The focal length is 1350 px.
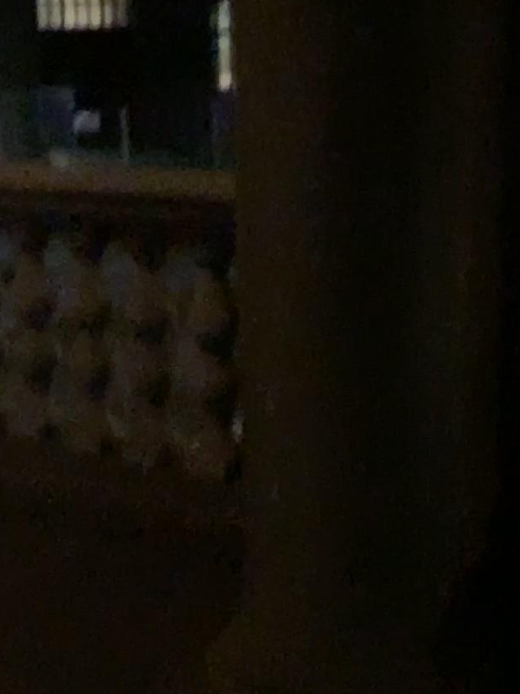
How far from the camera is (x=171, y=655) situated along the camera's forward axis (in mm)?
3051

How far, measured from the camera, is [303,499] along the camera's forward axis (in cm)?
241

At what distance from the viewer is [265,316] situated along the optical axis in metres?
2.38

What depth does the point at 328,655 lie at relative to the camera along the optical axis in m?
2.45

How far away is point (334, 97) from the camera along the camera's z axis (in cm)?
224

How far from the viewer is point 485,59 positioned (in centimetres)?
268

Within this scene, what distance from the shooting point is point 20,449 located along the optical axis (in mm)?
3945

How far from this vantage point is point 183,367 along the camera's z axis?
357cm
